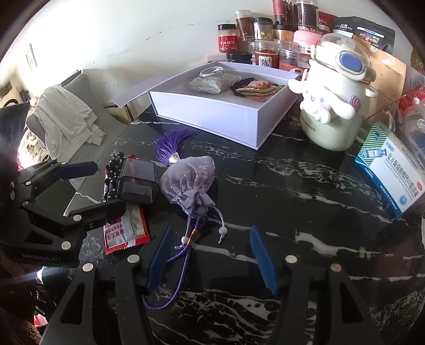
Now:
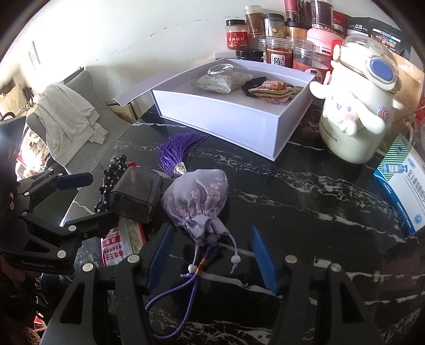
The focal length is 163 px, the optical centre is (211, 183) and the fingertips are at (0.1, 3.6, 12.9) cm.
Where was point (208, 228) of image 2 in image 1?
[197, 200]
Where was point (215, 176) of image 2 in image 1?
[203, 160]
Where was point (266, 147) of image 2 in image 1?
[250, 138]
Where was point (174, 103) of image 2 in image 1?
[169, 103]
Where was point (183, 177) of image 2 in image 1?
[177, 163]
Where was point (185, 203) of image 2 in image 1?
[178, 181]
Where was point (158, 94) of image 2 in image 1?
[155, 94]
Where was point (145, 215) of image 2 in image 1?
[147, 196]
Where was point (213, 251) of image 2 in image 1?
[202, 221]
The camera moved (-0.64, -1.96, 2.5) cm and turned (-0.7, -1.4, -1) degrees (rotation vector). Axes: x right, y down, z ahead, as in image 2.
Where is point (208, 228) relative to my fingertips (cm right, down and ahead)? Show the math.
In image 1: (197, 200)
Lens distortion: small
Corrected for the turn = (197, 200) rotated by (0.7, 1.4, 1) degrees = (201, 198)
Parallax in y = 198 − 228 = -30 px
Pixels from centre = 198 − 183 = 15 px
Depth = (focal length × move down − pixels from centre × move ahead) ÷ parallax = (163 × (-1.96) − 15 × 2.5) ÷ (-30) = (-319.48 − 37.5) ÷ (-30) = -356.98 ÷ (-30) = 11.9 cm
Right of the camera = (x − centre x) × depth ÷ focal length = (208 − 211) × 11.9 ÷ 163 = -0.2 cm
Down from the camera = (y − centre y) × depth ÷ focal length = (228 − 183) × 11.9 ÷ 163 = 3.3 cm
From the fingertips = (right, down, depth) − fingertips = (-0.2, 3.3, 11.9) − (0.1, 3.6, 12.9) = (-0.3, -0.3, -1.0) cm
Is that point where the fingertips would close? yes
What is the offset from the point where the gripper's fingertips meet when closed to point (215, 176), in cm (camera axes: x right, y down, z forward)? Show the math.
In image 1: (203, 160)
Lens distortion: small
Corrected for the turn = (203, 160) rotated by (0.7, 1.4, 1) degrees = (207, 158)
Parallax in y = 158 − 176 = -18 px
Pixels from centre = 158 − 183 = -25 px
Depth = (focal length × move down − pixels from centre × move ahead) ÷ parallax = (163 × (-1.96) − (-25) × 2.5) ÷ (-18) = (-319.48 − (-62.5)) ÷ (-18) = -256.98 ÷ (-18) = 14.3 cm
Right of the camera = (x − centre x) × depth ÷ focal length = (215 − 211) × 14.3 ÷ 163 = 0.4 cm
Down from the camera = (y − centre y) × depth ÷ focal length = (176 − 183) × 14.3 ÷ 163 = -0.6 cm
From the fingertips = (right, down, depth) − fingertips = (0.4, -0.6, 14.3) − (0.1, 3.6, 12.9) = (0.3, -4.2, 1.4) cm
Is that point where the fingertips would close? no
